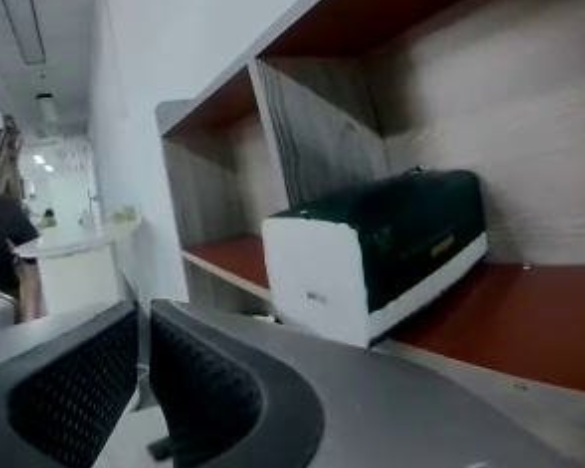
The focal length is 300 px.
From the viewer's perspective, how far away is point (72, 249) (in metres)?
0.909

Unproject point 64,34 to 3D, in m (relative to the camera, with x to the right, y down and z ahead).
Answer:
(-2.007, -1.844, 1.813)

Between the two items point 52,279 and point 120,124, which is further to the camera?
point 120,124

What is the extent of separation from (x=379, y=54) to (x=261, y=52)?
0.131 meters

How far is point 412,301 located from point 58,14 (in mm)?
2957

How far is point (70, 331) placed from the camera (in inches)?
2.80

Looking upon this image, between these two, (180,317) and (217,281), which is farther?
(217,281)

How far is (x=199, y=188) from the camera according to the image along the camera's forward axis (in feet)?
1.702

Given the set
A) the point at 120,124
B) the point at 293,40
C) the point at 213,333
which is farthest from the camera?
the point at 120,124

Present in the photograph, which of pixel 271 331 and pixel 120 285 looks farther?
pixel 120 285

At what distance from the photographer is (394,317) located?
0.188m

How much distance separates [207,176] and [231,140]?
3.16 inches

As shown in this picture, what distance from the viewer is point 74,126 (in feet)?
10.355

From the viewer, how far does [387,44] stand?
0.881ft

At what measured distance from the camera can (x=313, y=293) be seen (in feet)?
0.653

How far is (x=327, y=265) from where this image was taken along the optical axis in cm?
18.5

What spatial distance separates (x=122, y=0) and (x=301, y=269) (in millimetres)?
1417

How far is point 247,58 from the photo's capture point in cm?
22.5

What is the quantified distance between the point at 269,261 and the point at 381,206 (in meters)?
0.085

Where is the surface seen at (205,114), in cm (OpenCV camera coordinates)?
(-11.1, -16.2, 38.1)

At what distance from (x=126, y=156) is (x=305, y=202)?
148.3 cm

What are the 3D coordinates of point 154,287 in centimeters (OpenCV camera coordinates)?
(-65.8, 29.7, 142.5)

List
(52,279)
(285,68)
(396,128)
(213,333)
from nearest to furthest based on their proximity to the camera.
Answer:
(213,333) → (285,68) → (396,128) → (52,279)
